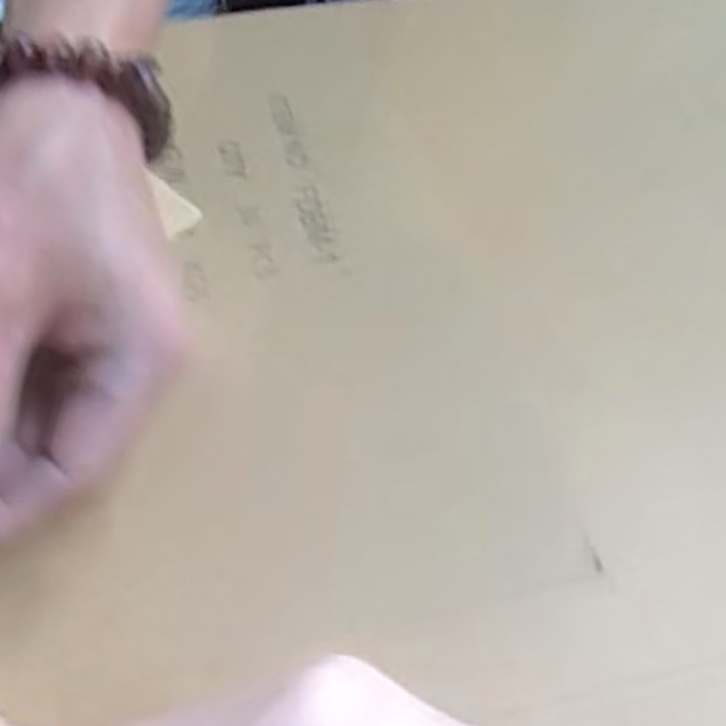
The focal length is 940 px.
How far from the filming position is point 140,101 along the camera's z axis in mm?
249

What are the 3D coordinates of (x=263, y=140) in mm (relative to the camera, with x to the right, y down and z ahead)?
(-41, -91, 379)

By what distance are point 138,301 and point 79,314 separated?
0.015m

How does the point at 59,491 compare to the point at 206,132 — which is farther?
the point at 206,132

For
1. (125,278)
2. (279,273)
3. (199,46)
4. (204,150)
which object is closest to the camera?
(125,278)

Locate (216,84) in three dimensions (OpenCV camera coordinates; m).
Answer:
(-0.065, -0.123, 0.406)

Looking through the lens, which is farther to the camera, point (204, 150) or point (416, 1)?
point (416, 1)

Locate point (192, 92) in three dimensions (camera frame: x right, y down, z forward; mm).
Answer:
(-73, -116, 395)

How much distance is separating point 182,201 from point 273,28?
0.423 ft

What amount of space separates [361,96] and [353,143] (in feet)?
0.074

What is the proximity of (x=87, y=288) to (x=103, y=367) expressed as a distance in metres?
0.020

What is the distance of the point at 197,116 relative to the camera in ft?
1.270

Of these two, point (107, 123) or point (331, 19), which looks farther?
point (331, 19)

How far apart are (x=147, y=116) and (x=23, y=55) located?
3.6cm

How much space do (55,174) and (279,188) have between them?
0.147 m

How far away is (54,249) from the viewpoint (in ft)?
0.726

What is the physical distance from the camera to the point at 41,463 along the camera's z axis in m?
0.227

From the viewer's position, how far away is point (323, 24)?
16.94 inches

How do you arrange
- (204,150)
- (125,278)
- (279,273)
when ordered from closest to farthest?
(125,278)
(279,273)
(204,150)

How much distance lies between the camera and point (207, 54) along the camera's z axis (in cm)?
41.6

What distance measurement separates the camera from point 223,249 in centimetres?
34.4

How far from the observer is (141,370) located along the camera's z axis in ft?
0.758

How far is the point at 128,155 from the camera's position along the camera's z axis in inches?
9.66
